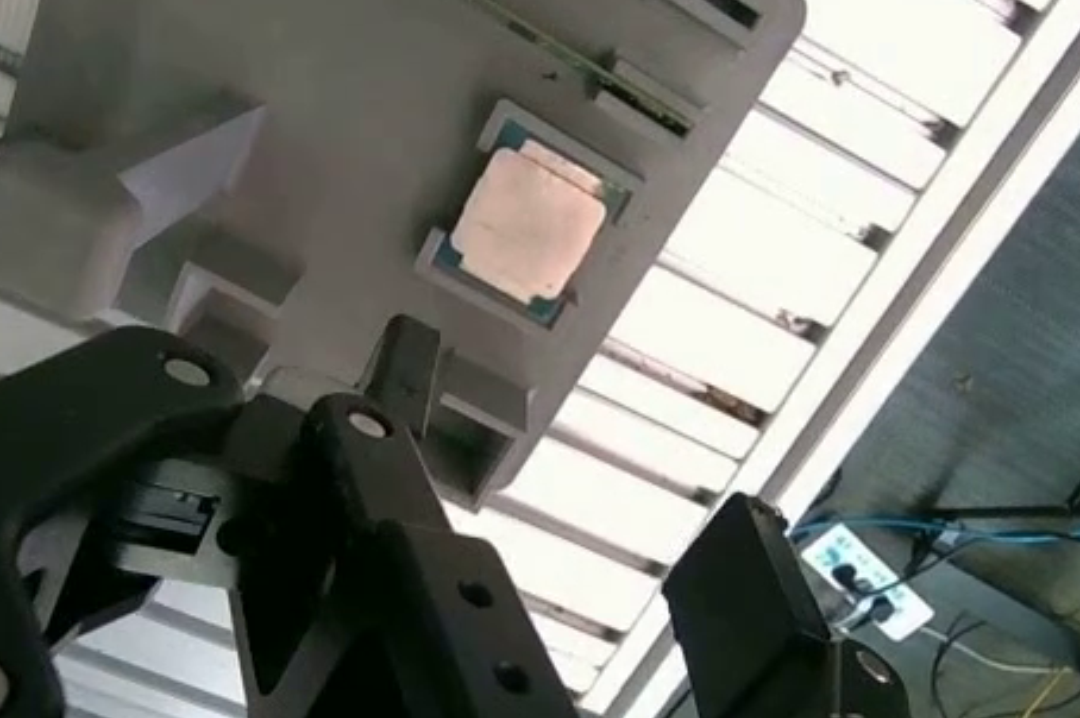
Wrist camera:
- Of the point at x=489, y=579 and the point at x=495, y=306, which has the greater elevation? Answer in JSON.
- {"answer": "point at x=489, y=579"}
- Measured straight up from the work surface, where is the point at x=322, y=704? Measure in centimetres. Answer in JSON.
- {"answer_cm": 26.4}
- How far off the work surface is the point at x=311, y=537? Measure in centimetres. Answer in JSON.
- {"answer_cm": 24.5}
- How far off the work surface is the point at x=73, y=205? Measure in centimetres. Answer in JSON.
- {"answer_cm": 13.9}
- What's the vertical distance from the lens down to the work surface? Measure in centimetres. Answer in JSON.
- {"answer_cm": 33.8}
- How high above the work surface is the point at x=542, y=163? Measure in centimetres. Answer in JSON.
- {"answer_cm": 1.7}
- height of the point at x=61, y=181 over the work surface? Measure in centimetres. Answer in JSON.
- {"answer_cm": 13.7}
